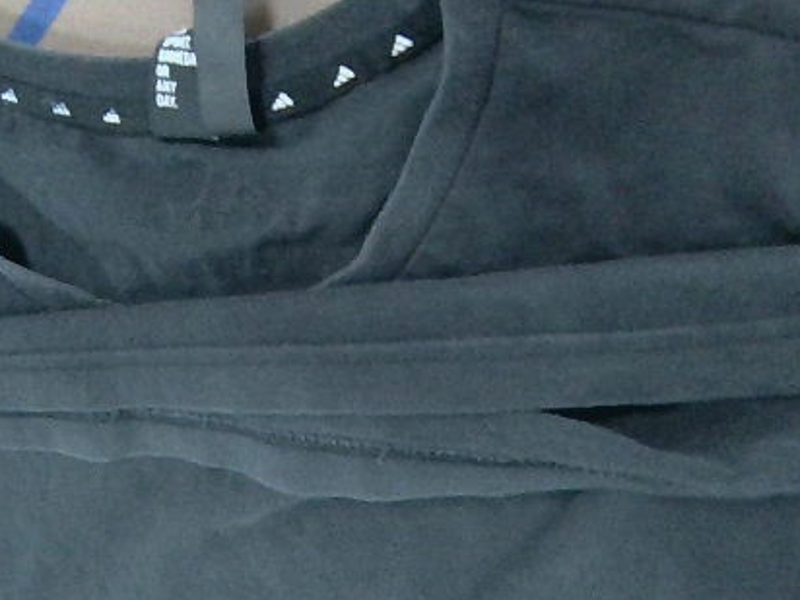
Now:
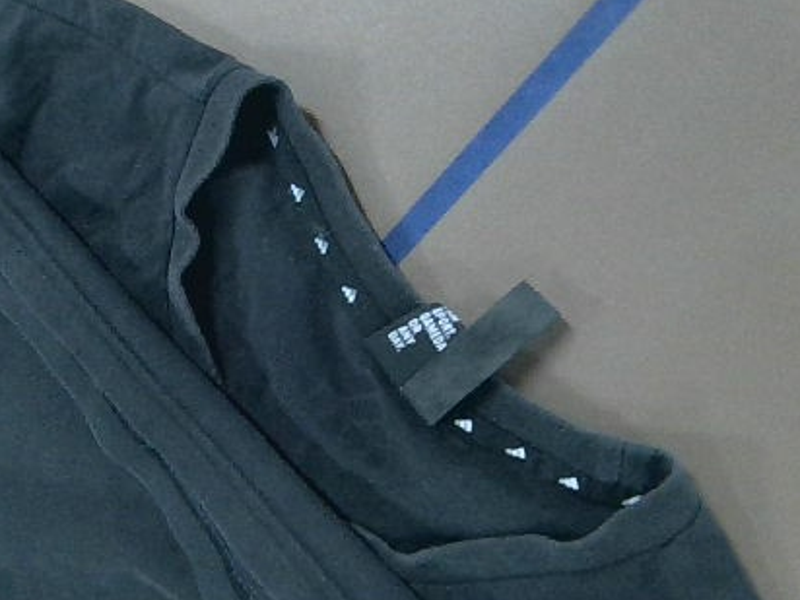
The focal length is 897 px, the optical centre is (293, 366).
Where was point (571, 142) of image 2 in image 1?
out of view
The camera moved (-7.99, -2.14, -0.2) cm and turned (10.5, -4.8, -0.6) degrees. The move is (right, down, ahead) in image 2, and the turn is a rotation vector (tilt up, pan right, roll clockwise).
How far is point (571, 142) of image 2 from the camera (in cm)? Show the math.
Match in image 1: out of view, so can't triangulate
Depth ≈ 27.6 cm
